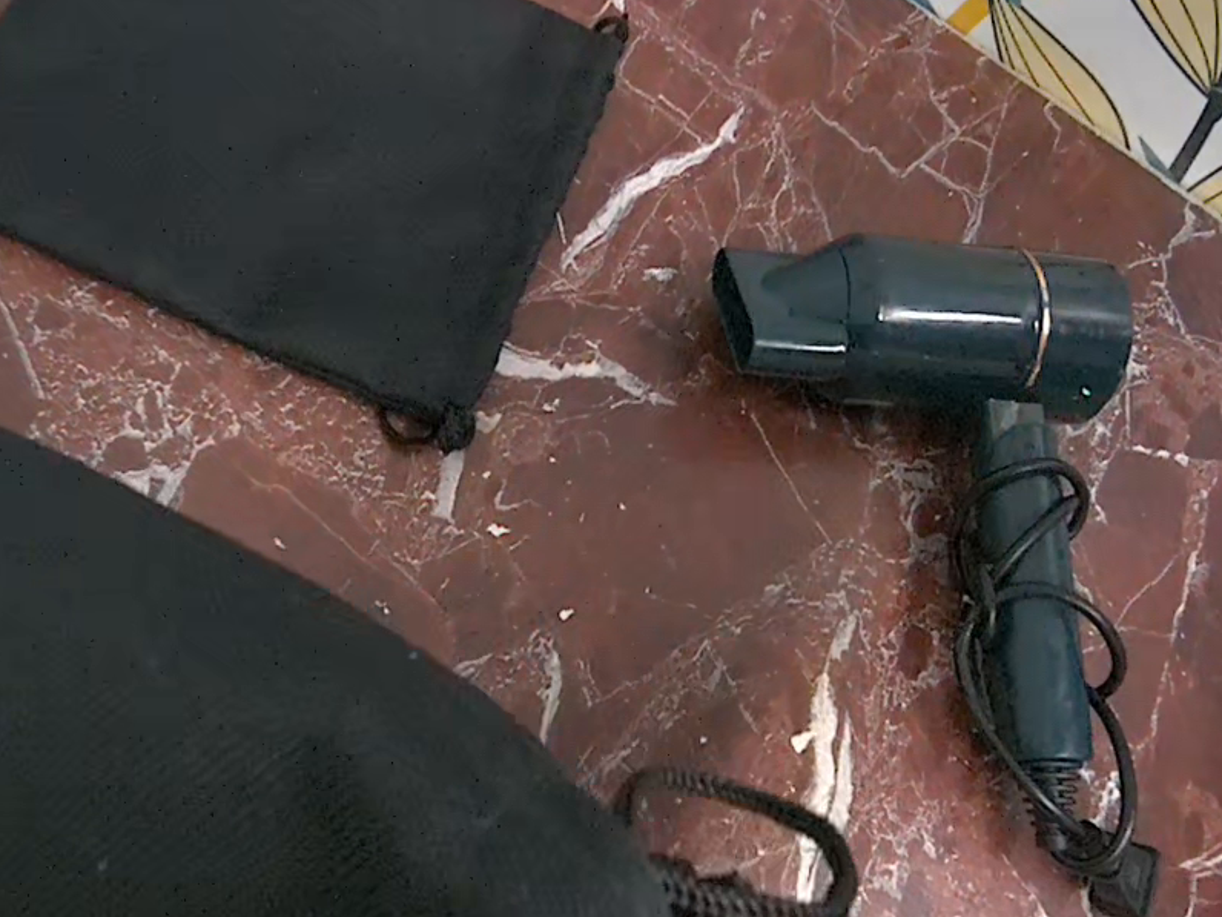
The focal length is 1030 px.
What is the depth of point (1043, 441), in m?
0.41
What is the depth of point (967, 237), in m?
0.50
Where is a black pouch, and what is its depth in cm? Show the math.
Pixel: (266, 115)
Opposite edges: (2, 14), (543, 244)
Apparent span = √((543 − 2)² + (244 − 14)²) = 588 px
Real span ≈ 24.5 cm
Distance = focal length × real span ÷ apparent span = 1030 × 24.5 ÷ 588 = 42.9 cm
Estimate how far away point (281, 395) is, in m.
0.41
